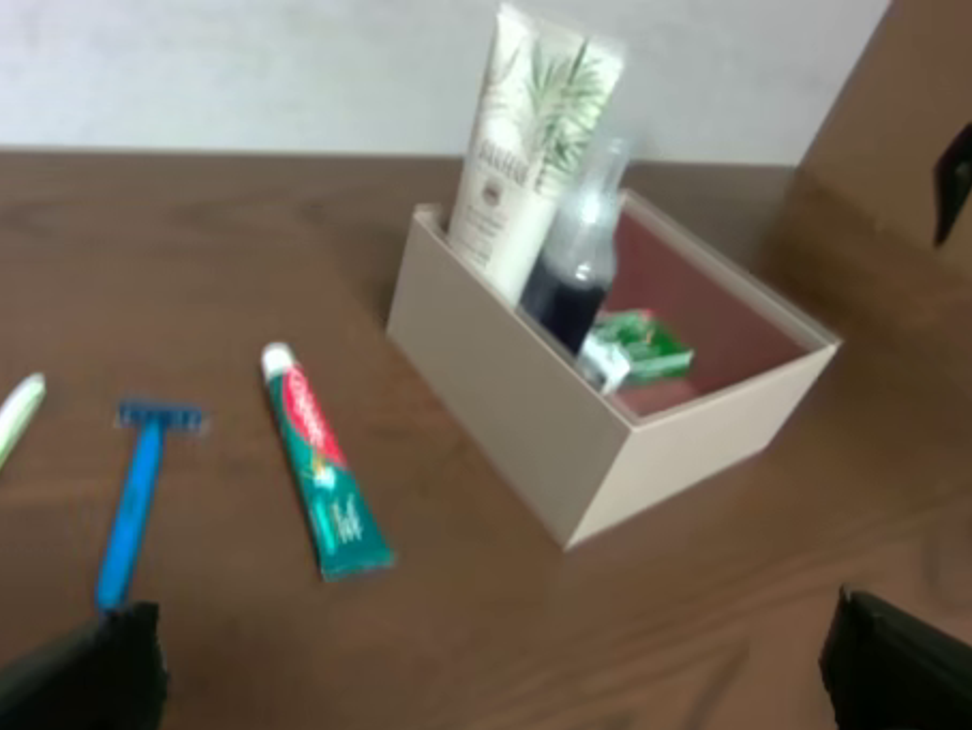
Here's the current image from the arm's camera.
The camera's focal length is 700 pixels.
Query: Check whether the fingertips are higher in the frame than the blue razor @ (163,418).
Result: No.
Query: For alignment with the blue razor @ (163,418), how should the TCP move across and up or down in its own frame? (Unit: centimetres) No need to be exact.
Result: The gripper should go 16 cm to the left and 9 cm down.
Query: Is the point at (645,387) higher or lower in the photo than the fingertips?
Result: The point at (645,387) is higher in the photo.
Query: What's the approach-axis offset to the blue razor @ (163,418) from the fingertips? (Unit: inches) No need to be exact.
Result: 9 in.
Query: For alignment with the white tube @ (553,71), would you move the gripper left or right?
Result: I'm going with right.
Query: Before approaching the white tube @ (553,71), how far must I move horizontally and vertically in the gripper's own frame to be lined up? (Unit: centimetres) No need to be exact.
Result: The sideways and vertical offset from the gripper's axis to the white tube @ (553,71) is 3 cm to the right and 6 cm up.
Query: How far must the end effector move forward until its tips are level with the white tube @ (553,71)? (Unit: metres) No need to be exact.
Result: That'd be 0.28 m.
